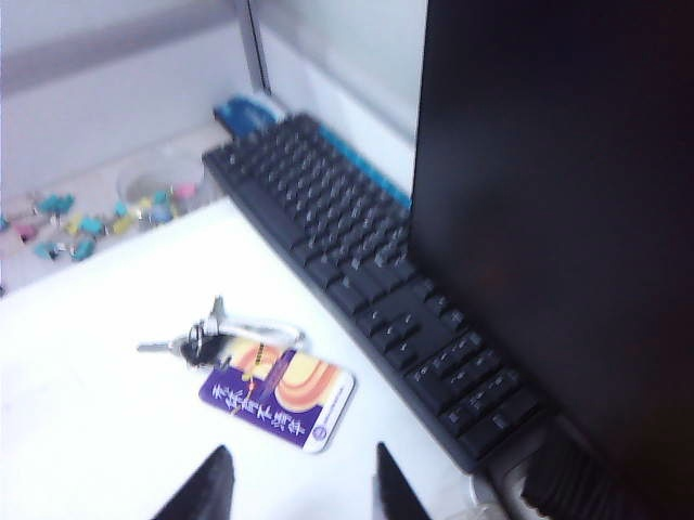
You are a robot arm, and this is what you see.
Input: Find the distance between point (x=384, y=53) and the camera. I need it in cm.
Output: approximately 44.7 centimeters
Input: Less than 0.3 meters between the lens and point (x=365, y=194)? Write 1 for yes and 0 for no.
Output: 0
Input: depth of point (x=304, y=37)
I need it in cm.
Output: approximately 55.5 centimeters
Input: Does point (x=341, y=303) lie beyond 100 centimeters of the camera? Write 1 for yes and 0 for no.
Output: 0
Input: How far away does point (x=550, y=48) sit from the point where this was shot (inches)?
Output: approximately 6.9 inches
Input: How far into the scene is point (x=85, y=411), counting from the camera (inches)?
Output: approximately 15.5 inches
